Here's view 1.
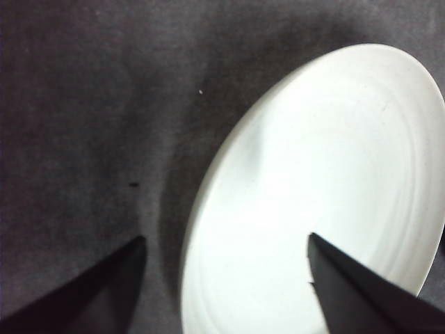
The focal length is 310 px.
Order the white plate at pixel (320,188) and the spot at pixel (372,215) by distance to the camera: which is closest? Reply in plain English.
Checking the white plate at pixel (320,188) against the spot at pixel (372,215), the one with less depth is the white plate at pixel (320,188).
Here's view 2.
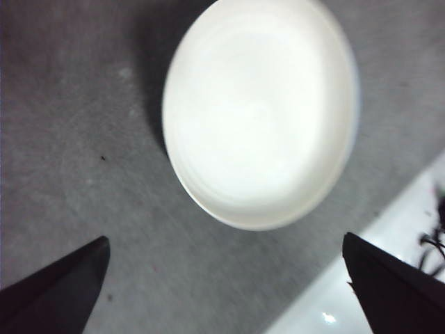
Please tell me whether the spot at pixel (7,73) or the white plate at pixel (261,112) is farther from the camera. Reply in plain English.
Checking the spot at pixel (7,73) against the white plate at pixel (261,112), the farther from the camera turns out to be the white plate at pixel (261,112).
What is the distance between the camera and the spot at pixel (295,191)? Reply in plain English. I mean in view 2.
From the lens, the spot at pixel (295,191) is about 32.0 centimetres away.
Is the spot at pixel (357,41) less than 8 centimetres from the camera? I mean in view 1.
nope
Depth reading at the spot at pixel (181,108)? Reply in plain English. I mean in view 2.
Looking through the camera, the spot at pixel (181,108) is about 26.0 centimetres away.
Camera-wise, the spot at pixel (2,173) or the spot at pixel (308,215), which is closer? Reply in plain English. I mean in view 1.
Comparing how far the spot at pixel (2,173) and the spot at pixel (308,215) are from the camera, the nearer is the spot at pixel (2,173).
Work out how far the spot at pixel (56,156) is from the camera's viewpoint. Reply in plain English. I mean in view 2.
The distance from the camera to the spot at pixel (56,156) is 23.8 centimetres.
